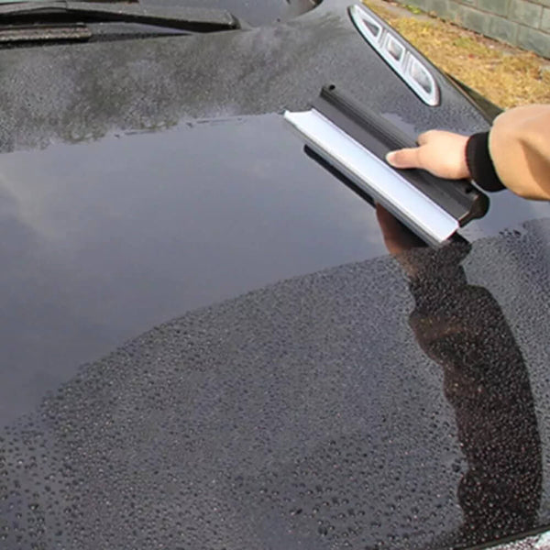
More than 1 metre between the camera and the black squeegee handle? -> Yes.
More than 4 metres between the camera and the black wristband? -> No.
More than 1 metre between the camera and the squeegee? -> Yes.
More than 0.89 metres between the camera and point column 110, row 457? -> Yes.
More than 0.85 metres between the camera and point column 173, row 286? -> Yes.
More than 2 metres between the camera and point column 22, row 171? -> No.
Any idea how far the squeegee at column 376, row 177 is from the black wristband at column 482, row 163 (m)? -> The distance from the squeegee at column 376, row 177 to the black wristband at column 482, row 163 is 0.14 metres.
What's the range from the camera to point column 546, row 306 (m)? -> Point column 546, row 306 is at a depth of 1.62 metres.
